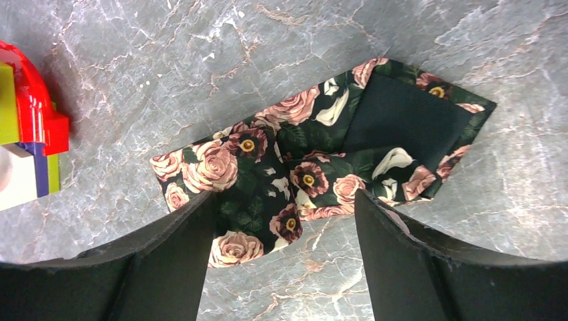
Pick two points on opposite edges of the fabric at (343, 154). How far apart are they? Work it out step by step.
Actual size ≈ 13.2 cm
Edge pixels: (220, 210), (477, 95)
Size in pixels = √((477 - 220)² + (210 - 95)²) = 282 px
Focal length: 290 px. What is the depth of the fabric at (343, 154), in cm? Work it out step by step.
Distance from the camera = focal length × actual size / size in pixels = 290 × 13.2 / 282 = 13.6 cm
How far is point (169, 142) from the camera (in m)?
0.22
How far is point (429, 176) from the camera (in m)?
0.14
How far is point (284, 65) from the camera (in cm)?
16.4
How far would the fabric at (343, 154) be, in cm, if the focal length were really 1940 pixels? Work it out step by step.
Distance from the camera = focal length × actual size / size in pixels = 1940 × 13.2 / 282 = 90.8 cm
